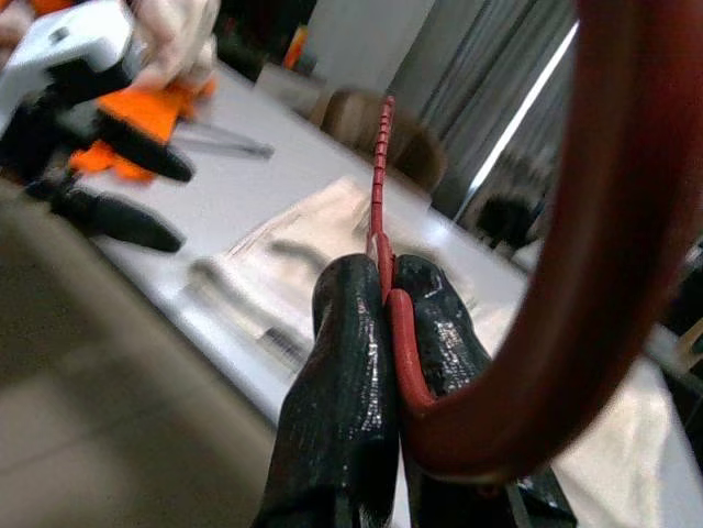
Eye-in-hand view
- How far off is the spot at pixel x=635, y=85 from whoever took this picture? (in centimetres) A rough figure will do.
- 4 centimetres
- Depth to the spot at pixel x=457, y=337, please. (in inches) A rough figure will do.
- 3 inches
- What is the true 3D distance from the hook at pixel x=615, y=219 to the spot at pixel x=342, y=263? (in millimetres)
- 54 millimetres
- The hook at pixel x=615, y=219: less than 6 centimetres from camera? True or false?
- true
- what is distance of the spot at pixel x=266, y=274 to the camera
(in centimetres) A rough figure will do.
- 41 centimetres
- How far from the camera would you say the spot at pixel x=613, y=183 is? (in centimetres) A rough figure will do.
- 4 centimetres
